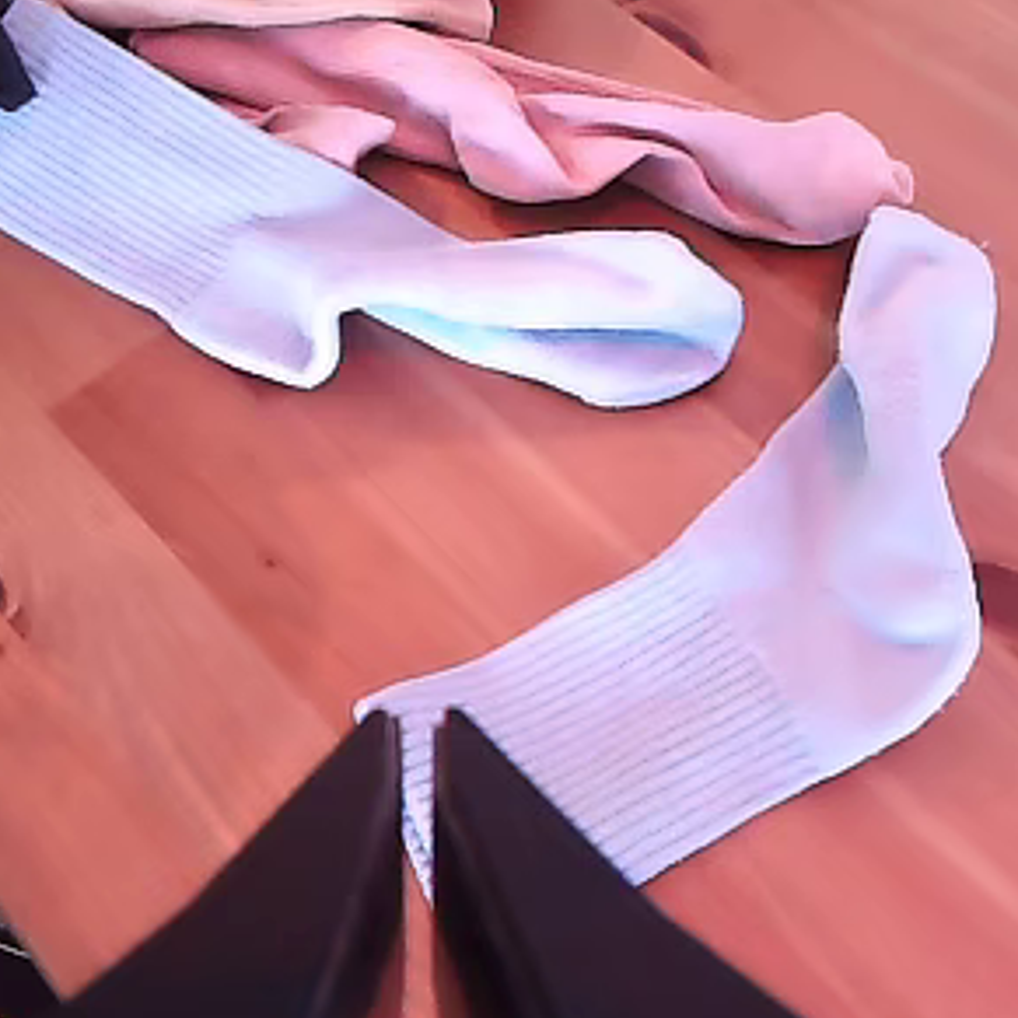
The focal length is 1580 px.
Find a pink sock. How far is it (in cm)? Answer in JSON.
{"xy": [533, 131], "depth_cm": 46.3}
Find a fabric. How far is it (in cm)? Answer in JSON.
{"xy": [246, 243], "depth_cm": 46.1}
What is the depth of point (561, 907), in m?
0.10
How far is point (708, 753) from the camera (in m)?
0.38
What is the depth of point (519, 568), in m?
0.41
